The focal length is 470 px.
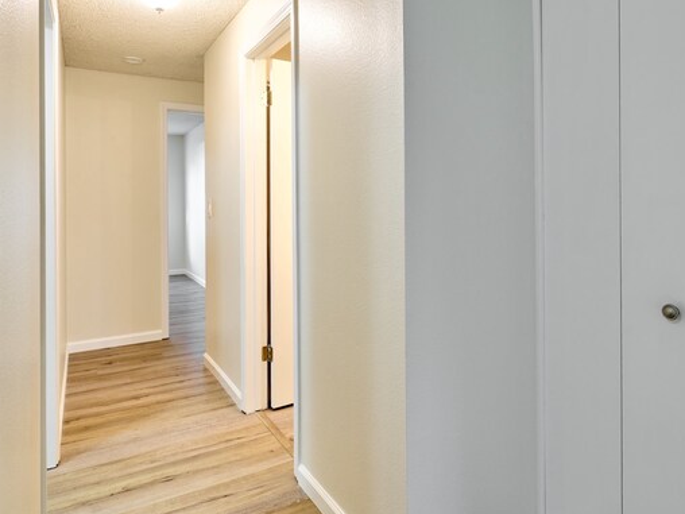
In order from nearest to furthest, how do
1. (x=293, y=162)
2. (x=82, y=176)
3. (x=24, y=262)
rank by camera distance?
1. (x=24, y=262)
2. (x=293, y=162)
3. (x=82, y=176)

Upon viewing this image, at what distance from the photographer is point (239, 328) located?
3.11 meters

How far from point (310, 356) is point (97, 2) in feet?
7.96

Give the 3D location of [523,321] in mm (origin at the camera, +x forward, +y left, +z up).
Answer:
(1703, -661, -234)

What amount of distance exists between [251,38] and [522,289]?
207cm

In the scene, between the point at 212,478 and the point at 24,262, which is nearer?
the point at 24,262

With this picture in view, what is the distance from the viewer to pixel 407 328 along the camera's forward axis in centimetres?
146

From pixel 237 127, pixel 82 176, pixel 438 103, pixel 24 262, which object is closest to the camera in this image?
pixel 24 262

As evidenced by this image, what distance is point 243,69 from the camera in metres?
2.91

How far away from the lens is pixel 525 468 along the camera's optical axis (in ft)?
5.68

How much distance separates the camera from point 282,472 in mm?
2350

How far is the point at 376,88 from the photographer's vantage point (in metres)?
1.56

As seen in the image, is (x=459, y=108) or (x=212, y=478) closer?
(x=459, y=108)

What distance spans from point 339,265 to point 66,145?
3529 mm

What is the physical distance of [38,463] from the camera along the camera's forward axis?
4.89 ft

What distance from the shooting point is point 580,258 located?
1574mm

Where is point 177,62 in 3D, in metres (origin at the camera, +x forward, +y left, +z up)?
(4.02, 1.39, 1.64)

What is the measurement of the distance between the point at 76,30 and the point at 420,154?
3.03m

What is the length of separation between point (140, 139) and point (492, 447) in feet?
13.8

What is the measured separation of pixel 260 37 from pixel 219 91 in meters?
0.96

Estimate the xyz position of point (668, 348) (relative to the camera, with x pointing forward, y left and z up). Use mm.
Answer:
(1342, -946, -266)

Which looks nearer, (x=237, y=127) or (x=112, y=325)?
(x=237, y=127)

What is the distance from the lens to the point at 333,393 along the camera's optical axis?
1.94 metres
